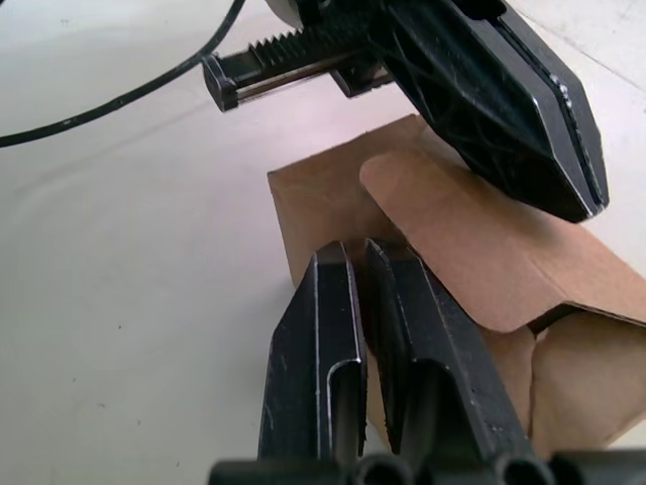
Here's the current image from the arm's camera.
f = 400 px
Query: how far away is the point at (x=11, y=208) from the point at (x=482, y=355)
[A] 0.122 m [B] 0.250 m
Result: B
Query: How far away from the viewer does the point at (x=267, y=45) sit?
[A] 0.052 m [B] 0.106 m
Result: B
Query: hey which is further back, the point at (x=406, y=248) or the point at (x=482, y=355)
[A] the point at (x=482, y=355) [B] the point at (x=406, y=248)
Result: B
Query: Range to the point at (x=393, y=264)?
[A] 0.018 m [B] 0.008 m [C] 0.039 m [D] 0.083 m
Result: D
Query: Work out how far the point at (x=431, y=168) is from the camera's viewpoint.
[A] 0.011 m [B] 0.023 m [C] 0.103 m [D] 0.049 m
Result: C
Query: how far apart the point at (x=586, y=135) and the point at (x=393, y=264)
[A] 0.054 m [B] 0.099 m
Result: A
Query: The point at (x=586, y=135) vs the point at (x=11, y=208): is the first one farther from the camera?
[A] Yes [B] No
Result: B
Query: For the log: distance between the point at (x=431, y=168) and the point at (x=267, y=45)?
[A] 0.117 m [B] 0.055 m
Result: B
